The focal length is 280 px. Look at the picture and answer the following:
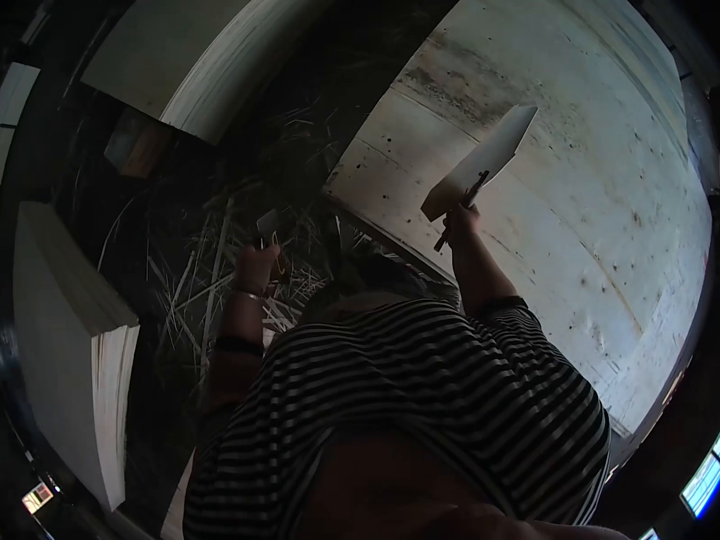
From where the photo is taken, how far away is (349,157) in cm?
63.0

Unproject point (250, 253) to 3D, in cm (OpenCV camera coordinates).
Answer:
(-19.5, -3.1, 47.1)

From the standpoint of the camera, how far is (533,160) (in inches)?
22.84

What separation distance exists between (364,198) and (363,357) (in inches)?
19.00

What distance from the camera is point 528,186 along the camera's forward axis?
1.965 ft

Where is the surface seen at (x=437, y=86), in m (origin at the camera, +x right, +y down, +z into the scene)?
(0.203, -0.465, 0.572)

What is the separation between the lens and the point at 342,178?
647 mm

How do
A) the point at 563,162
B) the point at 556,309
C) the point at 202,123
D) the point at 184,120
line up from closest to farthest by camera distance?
the point at 563,162
the point at 556,309
the point at 184,120
the point at 202,123

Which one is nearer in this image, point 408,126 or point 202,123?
point 408,126

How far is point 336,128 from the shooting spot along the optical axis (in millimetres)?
1214

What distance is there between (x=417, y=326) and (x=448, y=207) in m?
0.37

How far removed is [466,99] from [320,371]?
694mm

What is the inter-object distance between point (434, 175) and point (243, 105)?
3.392 feet

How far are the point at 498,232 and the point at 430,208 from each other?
222 millimetres

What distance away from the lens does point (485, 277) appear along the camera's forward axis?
0.42m

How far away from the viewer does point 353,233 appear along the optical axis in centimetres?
129.4

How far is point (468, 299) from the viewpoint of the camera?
1.430ft

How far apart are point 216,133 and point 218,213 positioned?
420 mm

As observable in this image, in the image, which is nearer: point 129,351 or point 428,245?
point 428,245

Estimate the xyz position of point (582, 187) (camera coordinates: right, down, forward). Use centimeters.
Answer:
(62.6, -23.4, 56.5)

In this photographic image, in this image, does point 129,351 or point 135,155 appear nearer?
point 129,351

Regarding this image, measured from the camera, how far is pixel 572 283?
626mm

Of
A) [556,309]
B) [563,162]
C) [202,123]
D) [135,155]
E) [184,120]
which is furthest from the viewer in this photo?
[135,155]
